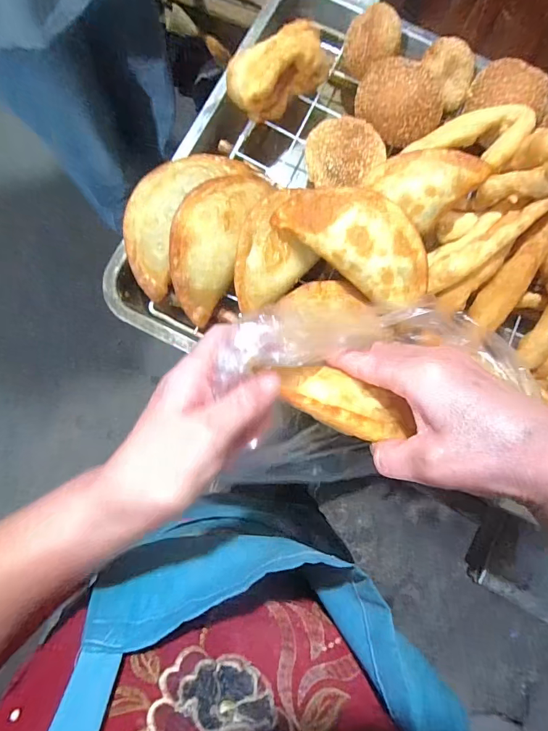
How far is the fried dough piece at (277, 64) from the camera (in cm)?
37.6
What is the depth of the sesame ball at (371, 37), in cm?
38.8
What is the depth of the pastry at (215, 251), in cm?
35.1
